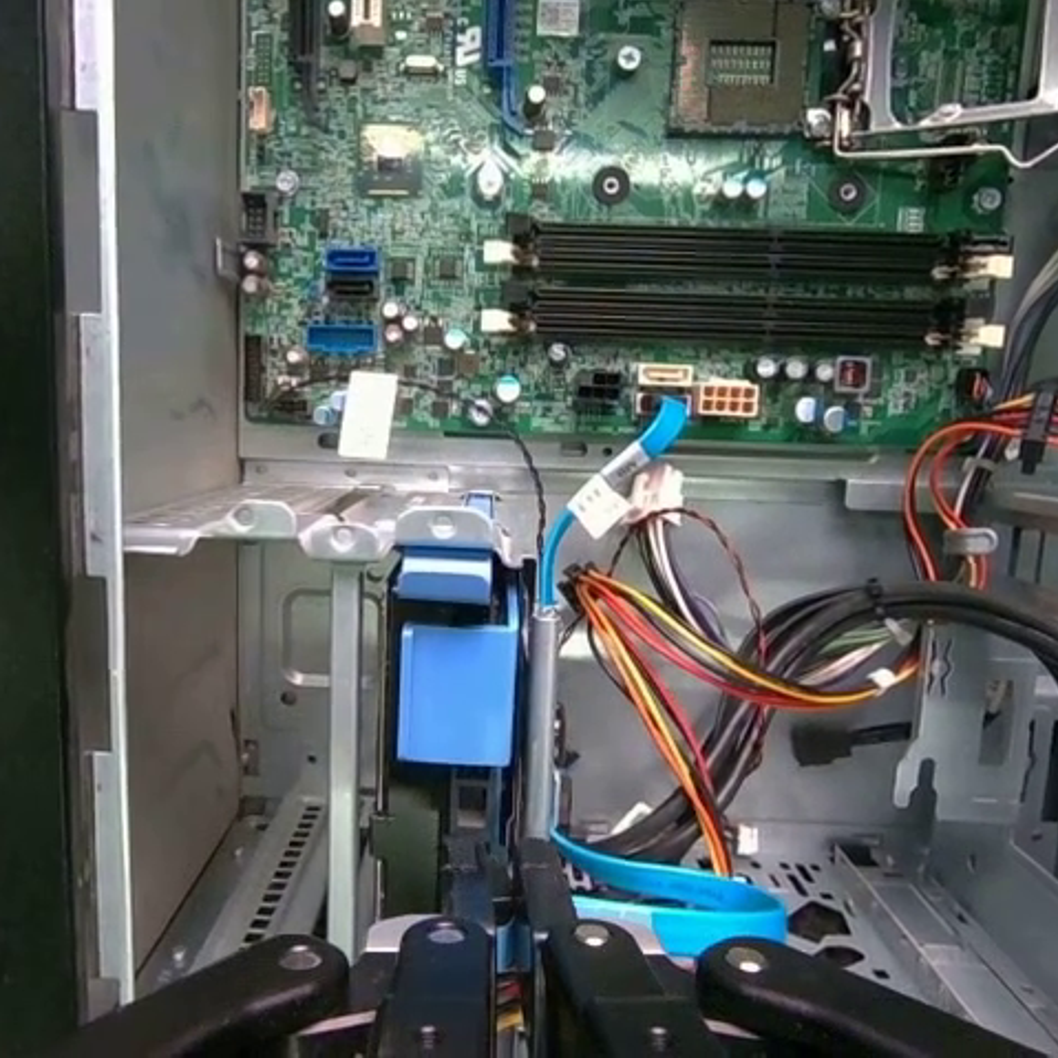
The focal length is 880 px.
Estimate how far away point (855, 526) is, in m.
0.302
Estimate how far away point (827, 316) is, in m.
0.276
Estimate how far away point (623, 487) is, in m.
0.303
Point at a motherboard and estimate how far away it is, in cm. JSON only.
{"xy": [564, 213], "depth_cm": 28.1}
